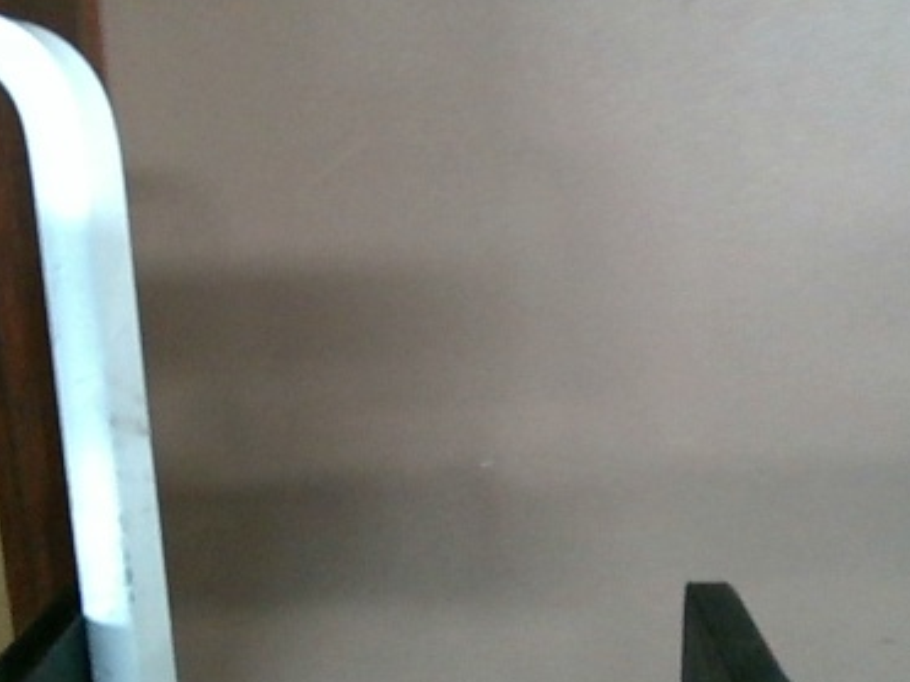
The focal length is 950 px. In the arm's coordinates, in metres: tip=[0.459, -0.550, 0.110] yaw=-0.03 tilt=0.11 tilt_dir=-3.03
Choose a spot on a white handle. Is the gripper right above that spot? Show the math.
White handle: at (55, 89)
Spot straight below the gripper: (473, 447)
Offset right in the image ≈ -0.036 m
Offset up in the image ≈ 0.090 m
Image right, in the arm's axes = (cos(yaw), sin(yaw)) = (cos(-0.03), sin(-0.03)) = (1.000, -0.030)
Image up, in the arm's axes = (-sin(yaw), cos(yaw)) = (0.030, 1.000)
Move = offset right · image right + offset up · image up = -0.036 · (1.000, -0.030) + 0.090 · (0.030, 1.000) = (-0.033, 0.091) m
Target = tip + move = (0.459, -0.550) + (-0.033, 0.091) = (0.426, -0.459) m
Length of the move = √((-0.033)² + 0.091²) = 0.097 m
Lined up (within 0.02 m)? 0.097 ≥ 0.02, so no
